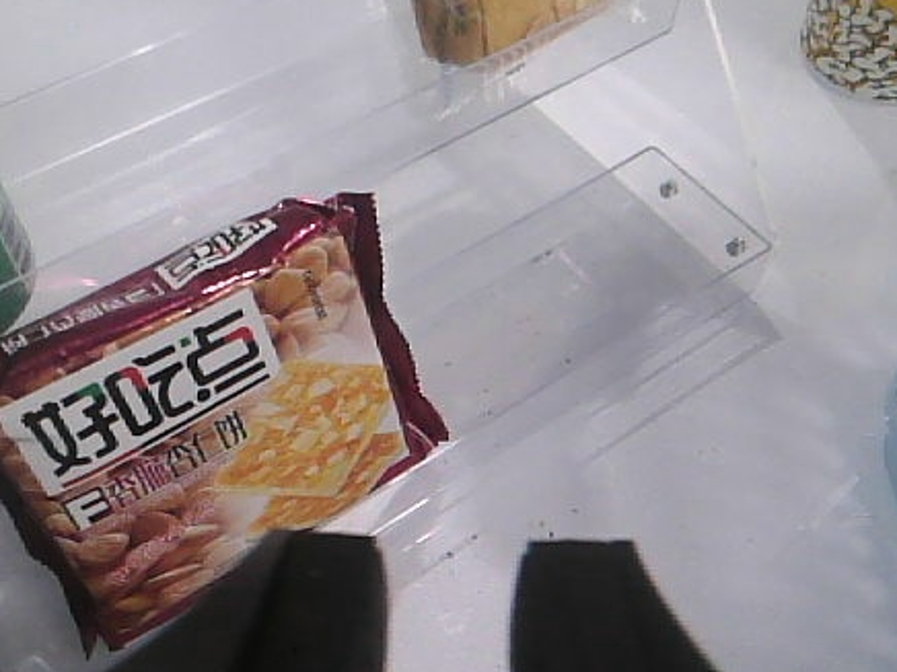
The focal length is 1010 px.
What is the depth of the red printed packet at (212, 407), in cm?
31.4
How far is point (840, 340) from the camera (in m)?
0.45
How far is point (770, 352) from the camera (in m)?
0.45
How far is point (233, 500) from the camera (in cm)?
34.1
